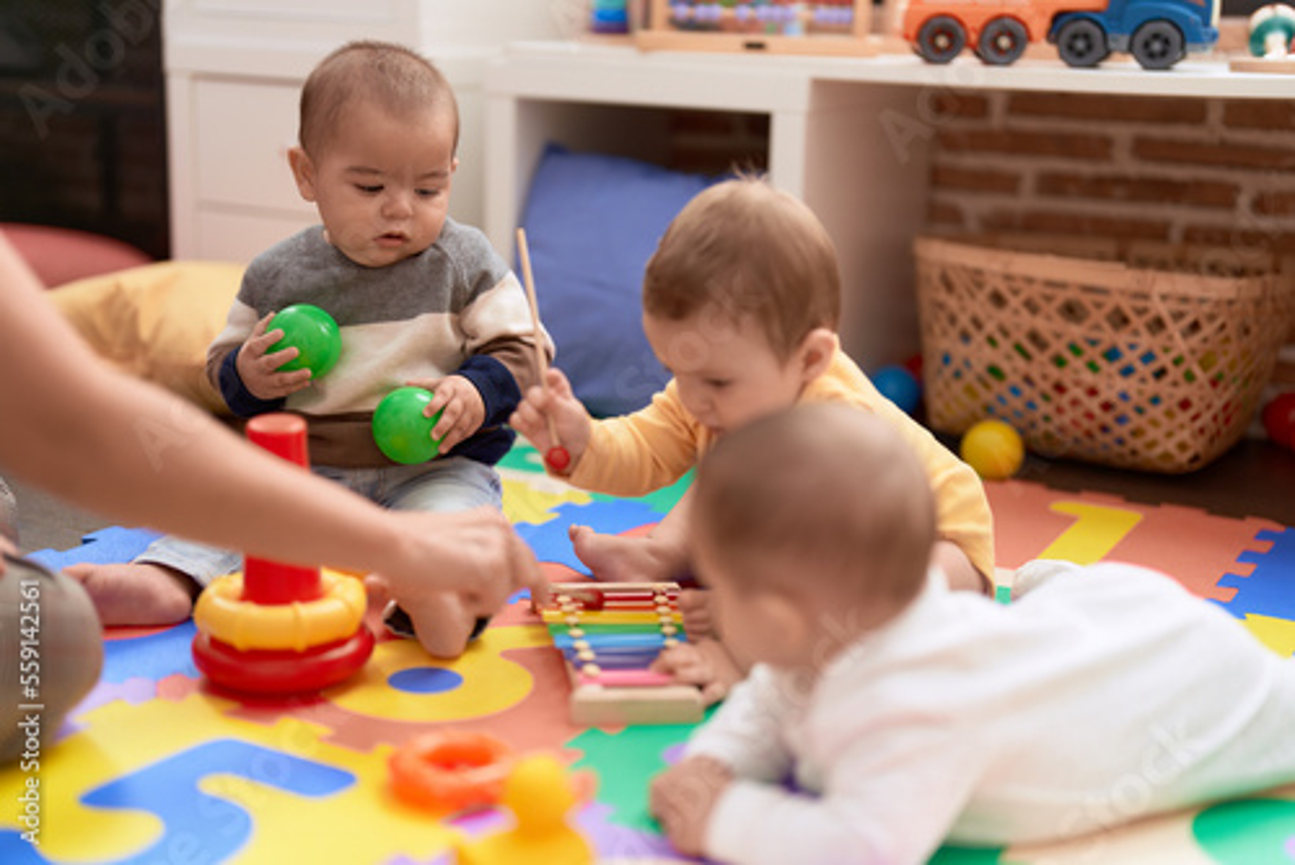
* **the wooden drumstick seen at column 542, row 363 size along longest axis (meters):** 0.2
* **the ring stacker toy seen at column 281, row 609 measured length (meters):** 0.2
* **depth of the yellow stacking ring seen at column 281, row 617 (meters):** 1.5
